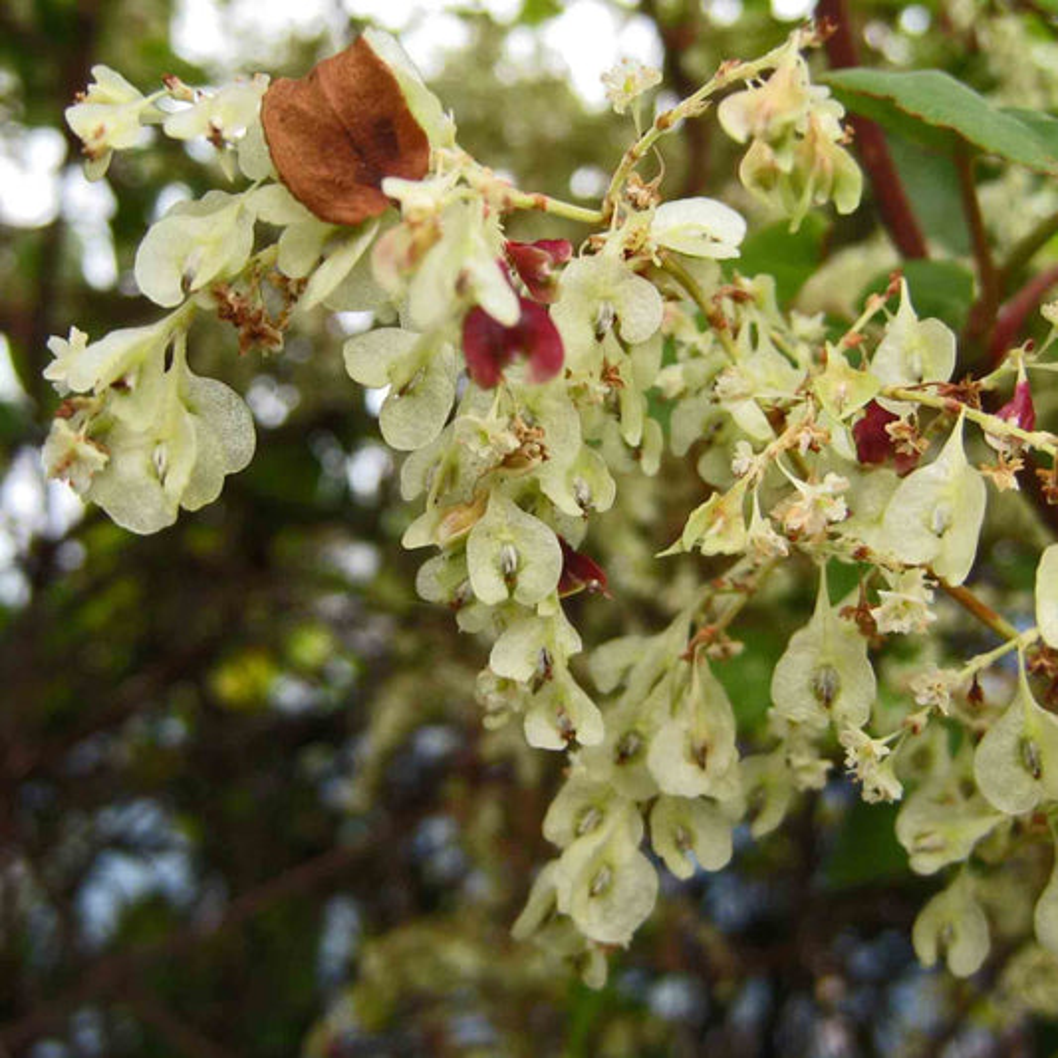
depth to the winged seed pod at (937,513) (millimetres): 136
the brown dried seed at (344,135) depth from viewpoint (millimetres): 130
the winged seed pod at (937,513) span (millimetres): 10
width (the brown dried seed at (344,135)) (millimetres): 11
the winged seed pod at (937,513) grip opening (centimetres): 0.6
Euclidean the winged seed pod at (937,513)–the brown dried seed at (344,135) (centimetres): 4.7
